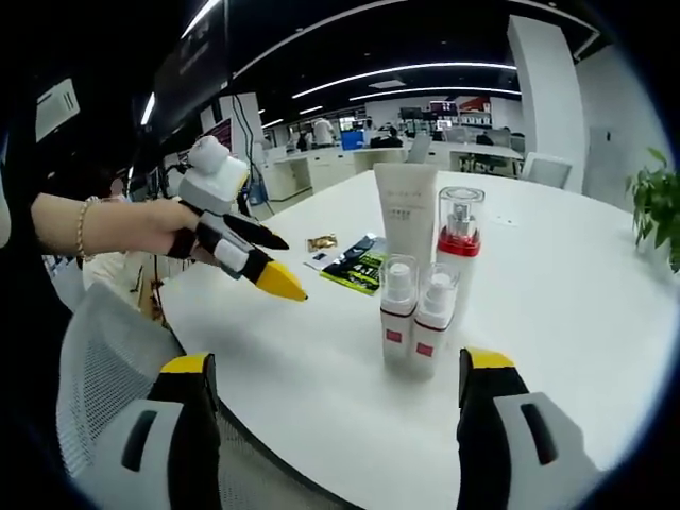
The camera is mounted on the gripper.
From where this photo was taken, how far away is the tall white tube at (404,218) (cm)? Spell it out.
Twenty centimetres
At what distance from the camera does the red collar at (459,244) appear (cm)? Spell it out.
Sixteen centimetres
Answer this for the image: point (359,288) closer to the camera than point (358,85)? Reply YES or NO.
YES
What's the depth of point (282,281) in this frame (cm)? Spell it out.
Twenty-one centimetres
